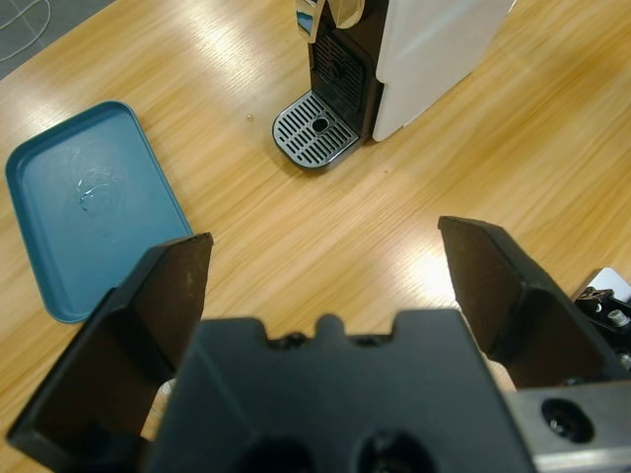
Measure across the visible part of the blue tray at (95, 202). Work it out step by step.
Physical size ≈ 17.1 cm
Edge pixels: (25, 244), (164, 176)
Size in the image = √((164 - 25)² + (244 - 176)²) = 155 px
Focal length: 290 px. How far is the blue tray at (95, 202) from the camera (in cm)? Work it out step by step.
Distance from the camera = focal length × physical size / size in the image = 290 × 17.1 / 155 = 32.0 cm
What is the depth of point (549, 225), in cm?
33.2
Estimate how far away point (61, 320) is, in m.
0.306
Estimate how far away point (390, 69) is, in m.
0.235
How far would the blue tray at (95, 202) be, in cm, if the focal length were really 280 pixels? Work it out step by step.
Distance from the camera = focal length × physical size / size in the image = 280 × 17.1 / 155 = 30.9 cm
